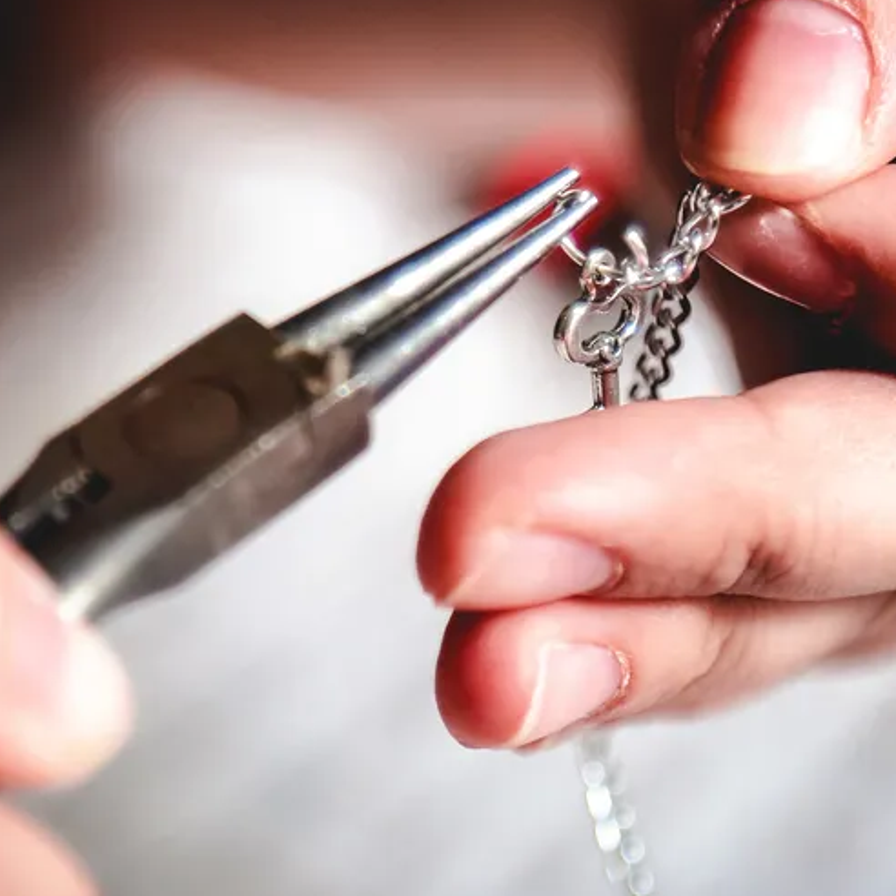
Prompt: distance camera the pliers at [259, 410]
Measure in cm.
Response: 16.5 cm

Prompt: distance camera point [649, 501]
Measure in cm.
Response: 18.8 cm

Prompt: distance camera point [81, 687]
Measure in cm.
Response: 14.2 cm

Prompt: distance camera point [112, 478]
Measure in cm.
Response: 16.1 cm

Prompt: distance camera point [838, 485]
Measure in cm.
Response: 19.8 cm

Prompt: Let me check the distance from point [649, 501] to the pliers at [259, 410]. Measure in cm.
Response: 4.2 cm

